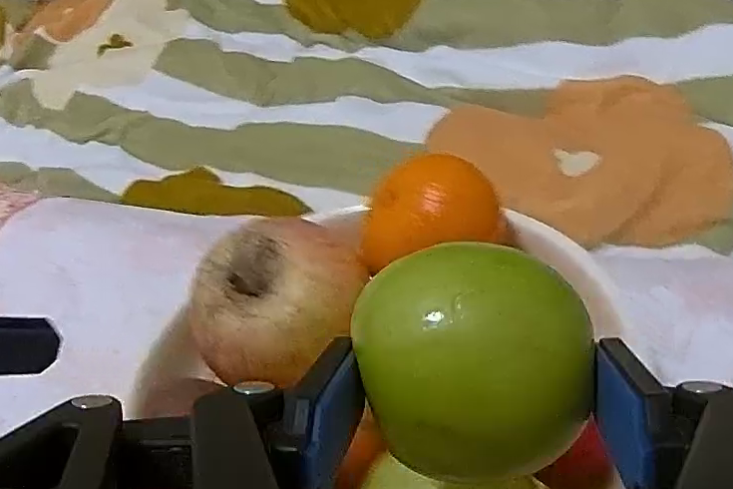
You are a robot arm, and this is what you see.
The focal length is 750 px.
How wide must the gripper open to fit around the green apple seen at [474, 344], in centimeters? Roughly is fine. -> about 4 centimetres
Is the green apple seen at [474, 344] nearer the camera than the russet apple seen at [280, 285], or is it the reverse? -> the green apple
